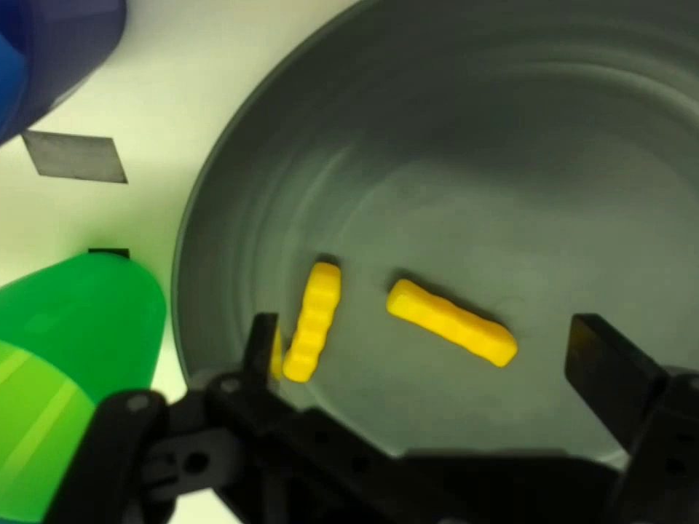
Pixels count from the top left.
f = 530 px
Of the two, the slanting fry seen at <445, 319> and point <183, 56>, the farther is the slanting fry seen at <445, 319>.
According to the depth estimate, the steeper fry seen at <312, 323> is 0.210 metres from the camera.
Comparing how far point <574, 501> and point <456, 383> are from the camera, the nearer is point <574, 501>.
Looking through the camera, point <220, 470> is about 0.115 metres away.
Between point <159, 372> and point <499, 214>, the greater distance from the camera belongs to point <159, 372>.
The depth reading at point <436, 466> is 0.093 metres.
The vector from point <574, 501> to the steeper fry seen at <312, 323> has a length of 0.134 metres.
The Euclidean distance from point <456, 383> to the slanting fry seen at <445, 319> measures 0.041 metres.
